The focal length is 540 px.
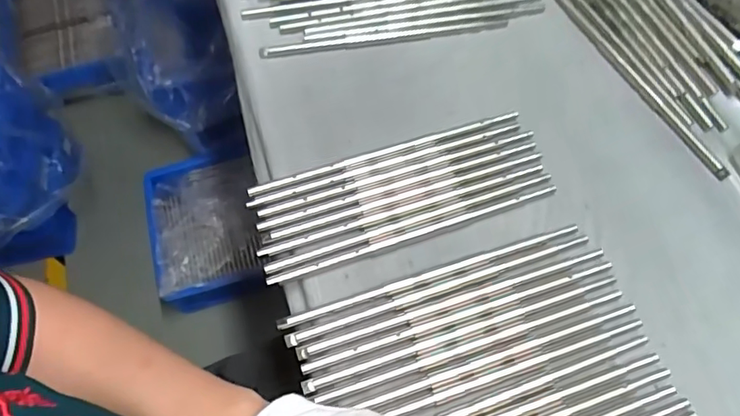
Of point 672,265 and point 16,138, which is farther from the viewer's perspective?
point 16,138

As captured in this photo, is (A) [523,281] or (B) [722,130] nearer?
(A) [523,281]

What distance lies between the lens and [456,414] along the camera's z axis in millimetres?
319

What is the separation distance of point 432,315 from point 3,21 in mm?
1437

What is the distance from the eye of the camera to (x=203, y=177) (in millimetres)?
1133

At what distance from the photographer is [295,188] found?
1.283 feet

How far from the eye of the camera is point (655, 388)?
0.325m

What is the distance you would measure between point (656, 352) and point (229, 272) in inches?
32.59

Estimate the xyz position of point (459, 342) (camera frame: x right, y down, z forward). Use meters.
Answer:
(0.056, 0.085, 0.338)

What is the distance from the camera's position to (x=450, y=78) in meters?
0.437

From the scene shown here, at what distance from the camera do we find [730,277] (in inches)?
14.25

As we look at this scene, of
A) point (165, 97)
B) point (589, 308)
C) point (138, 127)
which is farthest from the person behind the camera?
point (138, 127)

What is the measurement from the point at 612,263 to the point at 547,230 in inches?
1.84

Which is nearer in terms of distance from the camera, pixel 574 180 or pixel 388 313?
pixel 388 313

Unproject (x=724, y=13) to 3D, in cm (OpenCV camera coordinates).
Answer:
(29.3, -16.1, 44.3)

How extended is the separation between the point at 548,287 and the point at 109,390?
267mm

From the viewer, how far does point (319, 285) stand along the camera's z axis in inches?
14.23

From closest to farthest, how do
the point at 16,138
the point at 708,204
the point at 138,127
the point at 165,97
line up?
1. the point at 708,204
2. the point at 16,138
3. the point at 165,97
4. the point at 138,127

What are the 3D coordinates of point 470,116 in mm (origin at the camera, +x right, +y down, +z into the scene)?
(78, -71, 416)

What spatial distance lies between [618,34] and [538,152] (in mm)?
141

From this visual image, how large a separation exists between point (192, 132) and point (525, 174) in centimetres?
88.8

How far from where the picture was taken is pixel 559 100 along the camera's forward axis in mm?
421

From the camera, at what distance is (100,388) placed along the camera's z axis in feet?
0.889
